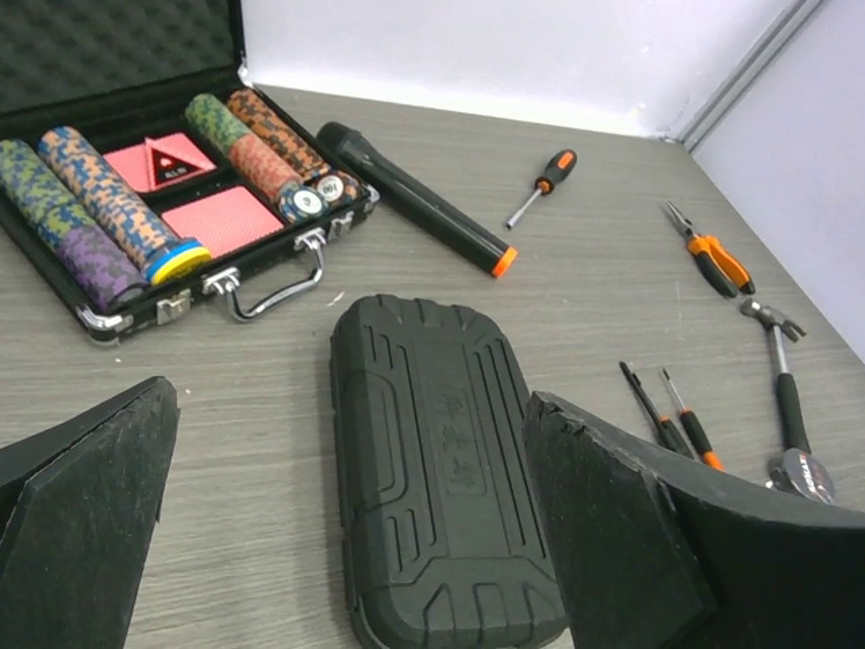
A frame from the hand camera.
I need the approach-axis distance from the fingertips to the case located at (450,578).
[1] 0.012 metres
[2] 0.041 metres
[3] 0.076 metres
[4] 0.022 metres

4

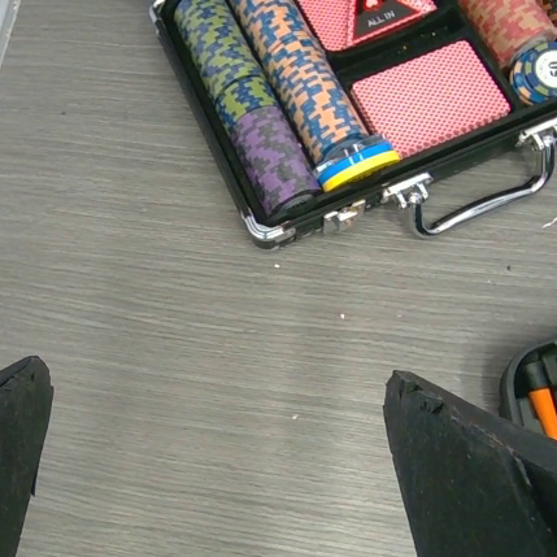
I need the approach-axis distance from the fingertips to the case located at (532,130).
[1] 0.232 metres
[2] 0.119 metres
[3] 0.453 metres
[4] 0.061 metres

1

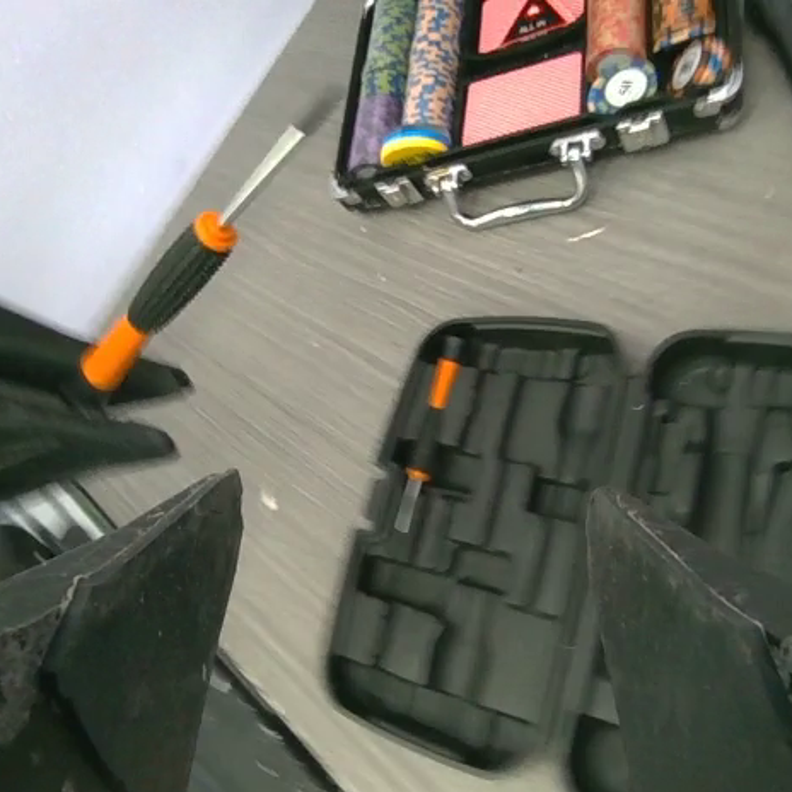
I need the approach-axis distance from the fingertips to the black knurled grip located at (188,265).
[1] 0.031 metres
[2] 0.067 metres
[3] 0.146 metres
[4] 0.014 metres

2

